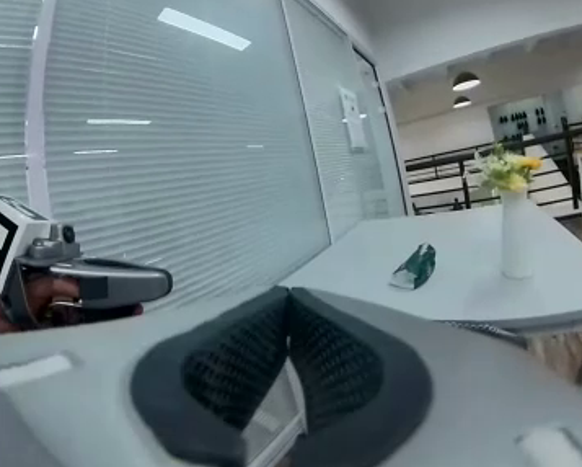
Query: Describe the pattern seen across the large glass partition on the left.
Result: thin horizontal stripes
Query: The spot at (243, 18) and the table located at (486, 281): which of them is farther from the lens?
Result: The spot at (243, 18).
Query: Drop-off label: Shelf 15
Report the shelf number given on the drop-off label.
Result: The drop-off label gives shelf number 15.
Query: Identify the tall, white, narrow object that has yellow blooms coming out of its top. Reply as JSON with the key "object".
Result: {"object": "vase"}
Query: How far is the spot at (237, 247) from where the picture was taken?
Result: Roughly 85.1 centimetres.
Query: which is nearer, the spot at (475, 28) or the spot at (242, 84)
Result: The spot at (242, 84).
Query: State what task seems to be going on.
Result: approaching a table, perhaps to pick something up
